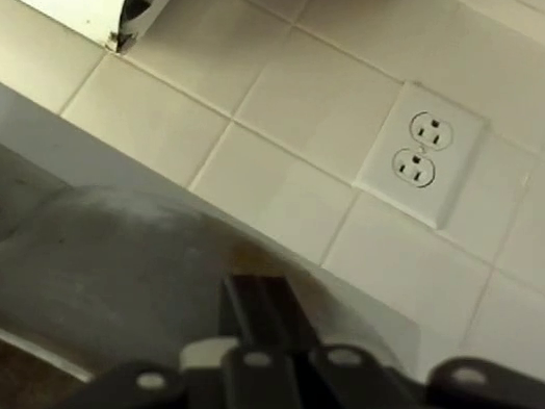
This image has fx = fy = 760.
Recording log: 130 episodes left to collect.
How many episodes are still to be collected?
130 episodes
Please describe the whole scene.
The view is tilted, with cream-coloured square tiles and a white double outlet filling the upper part. Below the tiles is a smooth grey surface with a rounded shape and a brownish patch. Part of a black gripper with round metal fasteners sits along the bottom edge.
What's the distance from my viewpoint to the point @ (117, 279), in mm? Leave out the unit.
180
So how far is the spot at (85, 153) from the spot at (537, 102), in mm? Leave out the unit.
514
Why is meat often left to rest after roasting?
Resting helps the meat hold on to its juices when it is cut.
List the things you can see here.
Wall tiles, a white electrical outlet, a grey surface, part of a white object at the top, and a black gripper.
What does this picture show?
It shows a tilted close-up view of a pale tiled wall with an electrical outlet, next to a grey surface with a black gripper in front.
